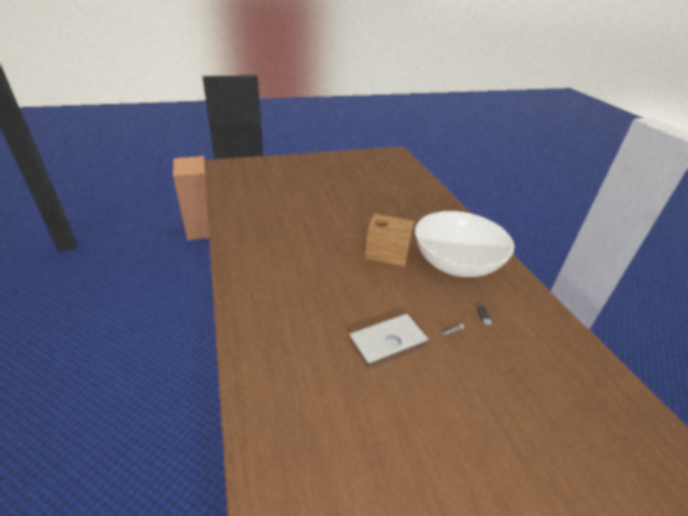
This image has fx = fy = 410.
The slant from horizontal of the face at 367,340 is 0 degrees.
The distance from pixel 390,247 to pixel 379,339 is 23.1 cm.
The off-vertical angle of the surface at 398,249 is 0 degrees.
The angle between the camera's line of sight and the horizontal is 38 degrees.
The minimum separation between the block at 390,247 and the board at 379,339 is 15.8 cm.
